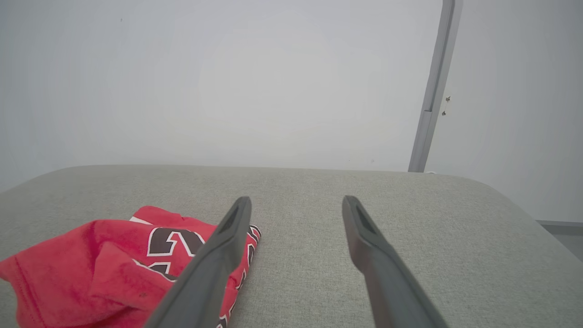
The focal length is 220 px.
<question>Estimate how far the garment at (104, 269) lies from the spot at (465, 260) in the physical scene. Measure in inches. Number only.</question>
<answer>14.2</answer>
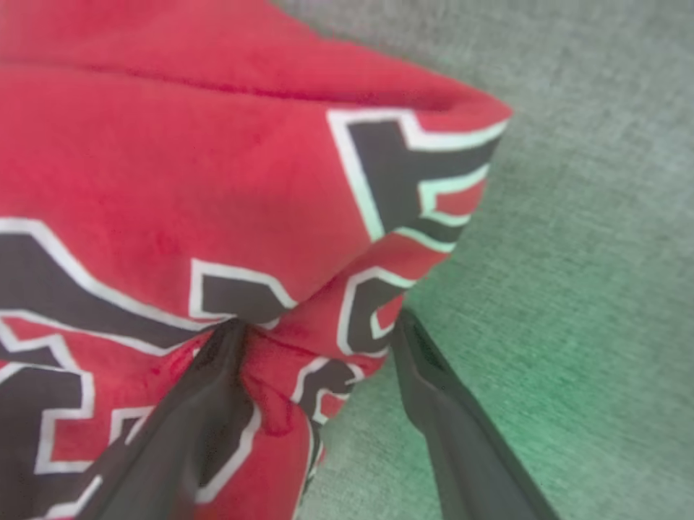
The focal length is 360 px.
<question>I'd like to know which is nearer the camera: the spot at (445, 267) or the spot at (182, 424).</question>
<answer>spot at (182, 424)</answer>
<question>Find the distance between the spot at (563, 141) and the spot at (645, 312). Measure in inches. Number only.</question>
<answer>1.7</answer>
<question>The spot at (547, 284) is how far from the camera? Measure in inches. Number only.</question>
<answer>3.4</answer>
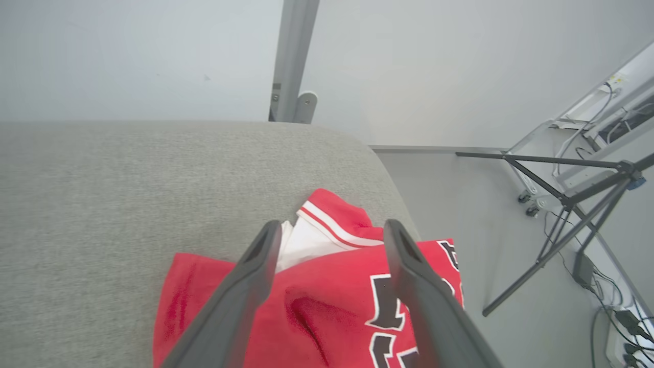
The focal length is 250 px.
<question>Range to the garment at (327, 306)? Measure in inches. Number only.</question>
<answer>7.1</answer>
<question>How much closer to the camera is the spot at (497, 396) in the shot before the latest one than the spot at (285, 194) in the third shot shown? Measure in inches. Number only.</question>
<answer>7.6</answer>
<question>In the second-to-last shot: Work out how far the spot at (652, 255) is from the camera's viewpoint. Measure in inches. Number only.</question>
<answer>3.2</answer>
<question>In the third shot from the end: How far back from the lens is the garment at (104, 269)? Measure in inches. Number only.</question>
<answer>6.8</answer>
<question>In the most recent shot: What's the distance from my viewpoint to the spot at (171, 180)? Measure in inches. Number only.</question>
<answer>9.9</answer>
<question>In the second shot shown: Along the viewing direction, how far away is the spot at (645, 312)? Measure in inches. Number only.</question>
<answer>3.3</answer>
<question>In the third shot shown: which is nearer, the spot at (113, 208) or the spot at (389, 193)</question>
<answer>spot at (113, 208)</answer>
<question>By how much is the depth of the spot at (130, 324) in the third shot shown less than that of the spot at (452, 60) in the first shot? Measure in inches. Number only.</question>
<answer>14.0</answer>
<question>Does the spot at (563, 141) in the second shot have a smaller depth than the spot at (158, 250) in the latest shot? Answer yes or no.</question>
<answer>Yes</answer>
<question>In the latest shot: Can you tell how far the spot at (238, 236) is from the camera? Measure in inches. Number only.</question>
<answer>9.4</answer>
